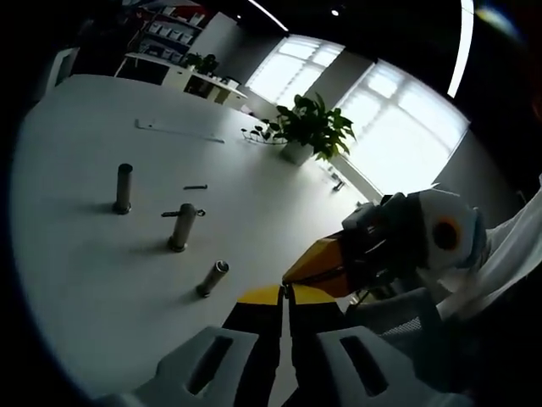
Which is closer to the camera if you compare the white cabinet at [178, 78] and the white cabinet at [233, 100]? white cabinet at [178, 78]
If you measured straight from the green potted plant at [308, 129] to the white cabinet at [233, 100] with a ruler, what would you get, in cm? 274.3
